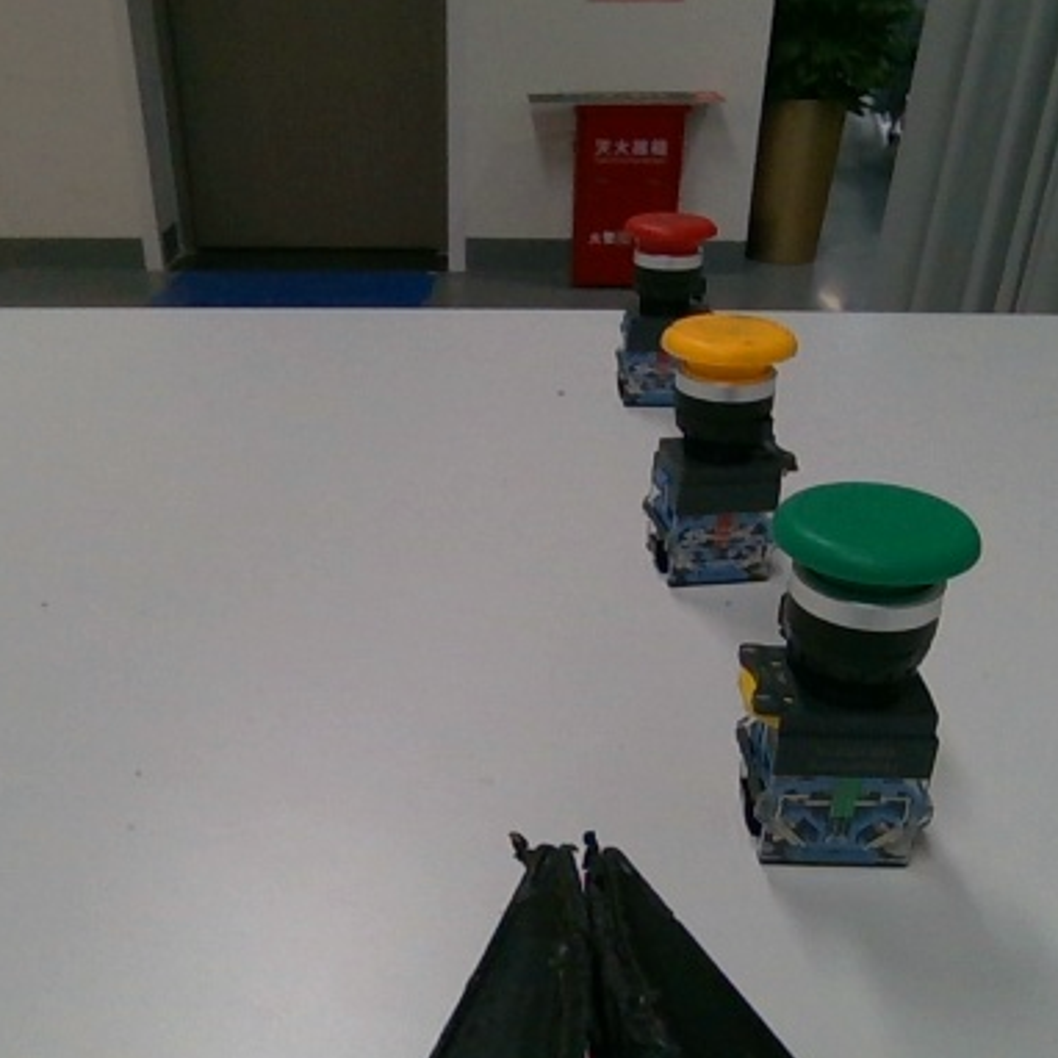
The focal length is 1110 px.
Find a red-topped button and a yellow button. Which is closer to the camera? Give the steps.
Red-topped button: pixel (663, 231), depth ≈ 45.9 cm
Yellow button: pixel (724, 347), depth ≈ 31.2 cm
Comparison: 31.2 < 45.9
Answer: yellow button
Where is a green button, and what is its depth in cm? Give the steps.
Position in the image: (884, 535)
Edges: (773, 526), (977, 543)
Apparent span = √((977 − 773)² + (543 − 526)²) = 205 px
Physical span ≈ 3.7 cm
Distance = focal length × physical span / apparent span = 1110 × 3.7 / 205 = 20.0 cm
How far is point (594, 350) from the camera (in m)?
0.556
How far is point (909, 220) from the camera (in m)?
1.799
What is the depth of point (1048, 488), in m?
0.417
